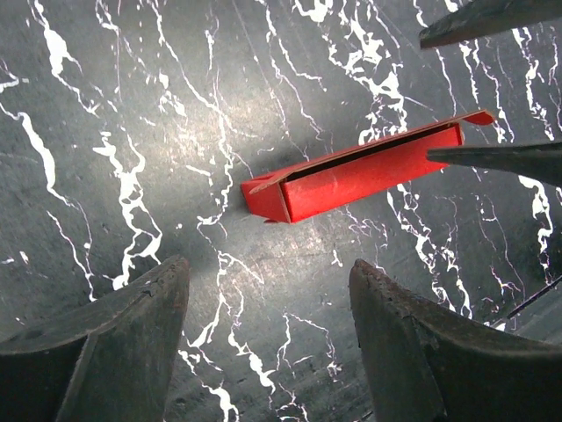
Give me the depth of pixel column 103, row 355.
73 millimeters

Depth of pixel column 192, row 195 from the viewer?
268 millimeters

how far away is pixel column 547, row 63 from the camera in this shot
376 millimeters

